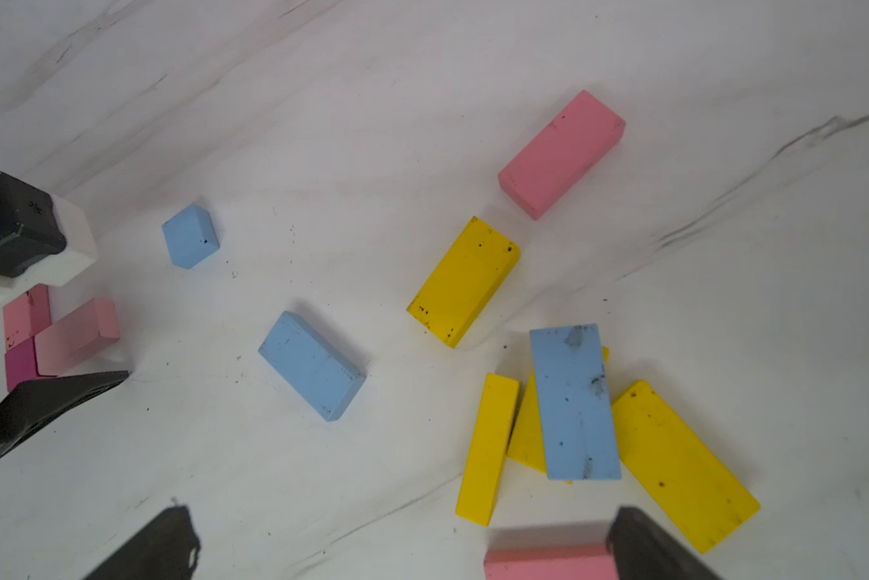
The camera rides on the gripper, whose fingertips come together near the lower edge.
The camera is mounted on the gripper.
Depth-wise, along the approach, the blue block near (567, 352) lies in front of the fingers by 10 centimeters.
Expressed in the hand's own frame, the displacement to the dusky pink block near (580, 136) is 9 centimeters to the right, 6 centimeters up and 17 centimeters forward.
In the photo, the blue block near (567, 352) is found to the right of the gripper.
